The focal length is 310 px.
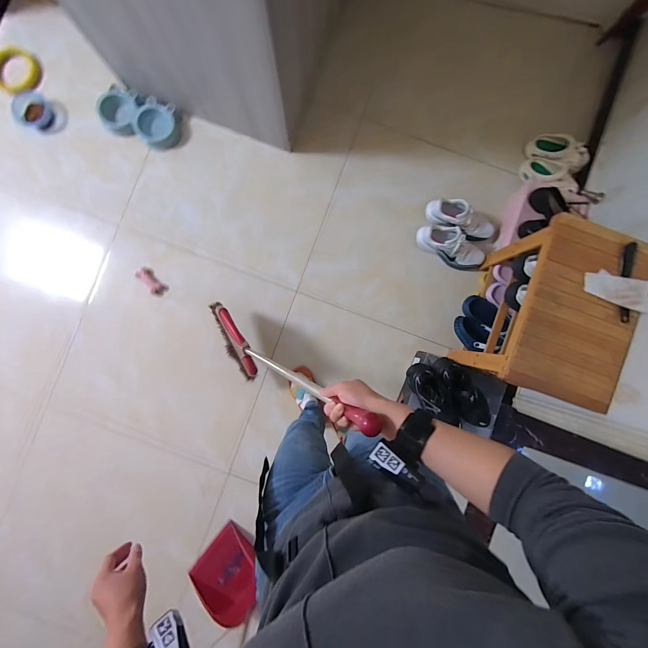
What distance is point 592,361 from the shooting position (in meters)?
0.873

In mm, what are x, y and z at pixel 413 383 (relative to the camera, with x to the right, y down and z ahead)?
(337, 224, 1160)

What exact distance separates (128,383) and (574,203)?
2.088 meters

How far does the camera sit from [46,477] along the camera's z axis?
1520 millimetres

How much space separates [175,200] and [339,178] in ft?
2.272

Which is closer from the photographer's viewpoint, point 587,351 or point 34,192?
point 587,351

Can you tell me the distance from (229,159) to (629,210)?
1.512 m

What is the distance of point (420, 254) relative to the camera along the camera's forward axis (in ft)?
4.315

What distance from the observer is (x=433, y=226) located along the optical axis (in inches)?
48.53

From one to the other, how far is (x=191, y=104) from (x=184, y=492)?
5.336 feet

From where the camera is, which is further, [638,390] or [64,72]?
[64,72]

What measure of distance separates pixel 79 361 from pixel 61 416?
33.9cm

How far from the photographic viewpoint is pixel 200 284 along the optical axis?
4.299 feet

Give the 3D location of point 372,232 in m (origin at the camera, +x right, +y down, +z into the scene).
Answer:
(0.208, -0.390, 1.320)

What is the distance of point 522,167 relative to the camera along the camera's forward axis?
4.356ft

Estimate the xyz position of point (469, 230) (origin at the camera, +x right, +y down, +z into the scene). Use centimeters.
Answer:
(60.7, -39.1, 128.6)

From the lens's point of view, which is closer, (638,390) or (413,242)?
(638,390)

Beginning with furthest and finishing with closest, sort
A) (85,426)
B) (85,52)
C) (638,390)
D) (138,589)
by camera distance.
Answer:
(85,426) > (85,52) > (638,390) > (138,589)

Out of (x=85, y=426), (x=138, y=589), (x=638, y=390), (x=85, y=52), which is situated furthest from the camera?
(x=85, y=426)

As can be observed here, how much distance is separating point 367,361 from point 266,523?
86.1 centimetres

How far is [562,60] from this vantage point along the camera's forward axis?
4.395 feet

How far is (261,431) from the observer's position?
53.20 inches

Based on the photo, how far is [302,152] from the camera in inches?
50.15
